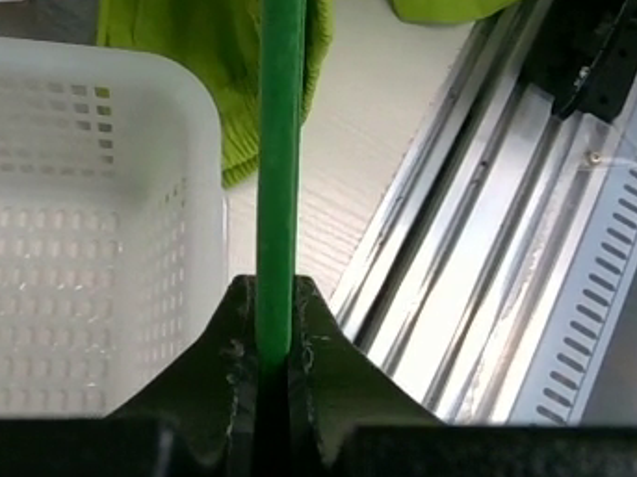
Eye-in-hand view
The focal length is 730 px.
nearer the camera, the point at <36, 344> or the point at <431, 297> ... point at <36, 344>
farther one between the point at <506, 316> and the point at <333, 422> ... point at <506, 316>
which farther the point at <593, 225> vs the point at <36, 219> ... point at <593, 225>
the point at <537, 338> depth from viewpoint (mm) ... 435
